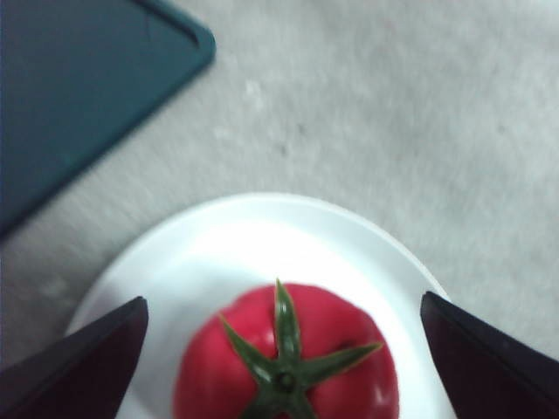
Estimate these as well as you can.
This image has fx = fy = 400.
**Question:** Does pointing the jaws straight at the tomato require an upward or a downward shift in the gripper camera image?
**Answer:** down

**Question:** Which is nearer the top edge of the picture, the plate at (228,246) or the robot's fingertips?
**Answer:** The plate at (228,246)

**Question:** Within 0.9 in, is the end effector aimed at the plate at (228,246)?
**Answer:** No

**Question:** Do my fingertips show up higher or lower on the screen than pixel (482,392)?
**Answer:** Higher

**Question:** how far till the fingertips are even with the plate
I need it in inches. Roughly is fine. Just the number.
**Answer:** 3

